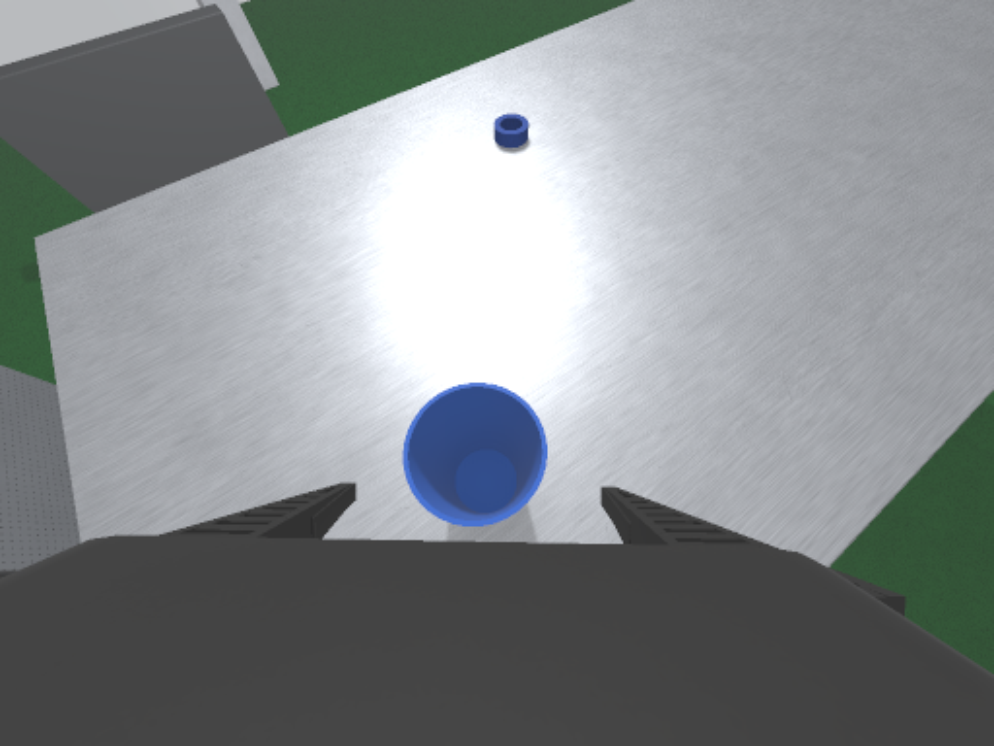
Q: lateral offset of the cup seen at (474, 455) from the end effector's fingertips. I need it in millimeters.
Answer:
left by 17 millimetres
Would you say pixel (179, 352) is left or right of the gripper?
Answer:
left
What's the approach-axis offset to the cup seen at (474, 455) from the fingertips in millimeters?
Answer:
181 millimetres
how far to strafe and how far to raise or lower to aim at pixel (416, 517)
I need it in millimeters.
Answer:
left by 64 millimetres / down by 83 millimetres
In which lateral direction, left or right, does pixel (371, 333) sit relative to the gripper?
Answer:
left
need the TCP aimed at pixel (179, 352), camera frame up or down?
Answer:
up
Along the gripper's pointing direction, how far is the fingertip plane from pixel (416, 517) in millimeters?
Answer:
160 millimetres
